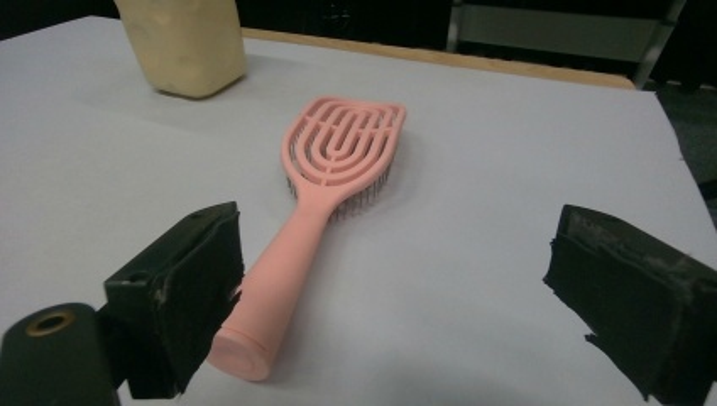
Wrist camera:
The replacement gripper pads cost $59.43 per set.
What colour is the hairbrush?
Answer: Pink
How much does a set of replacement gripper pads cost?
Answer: $59.43
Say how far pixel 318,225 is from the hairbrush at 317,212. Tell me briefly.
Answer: approx 1.0 centimetres
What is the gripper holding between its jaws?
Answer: Nothing; the jaws are open
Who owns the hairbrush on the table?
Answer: The photo can't tell us who owns the hairbrush.
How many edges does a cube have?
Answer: Twelve
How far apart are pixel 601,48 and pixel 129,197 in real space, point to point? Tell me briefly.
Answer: Approximately 175.5 centimetres.
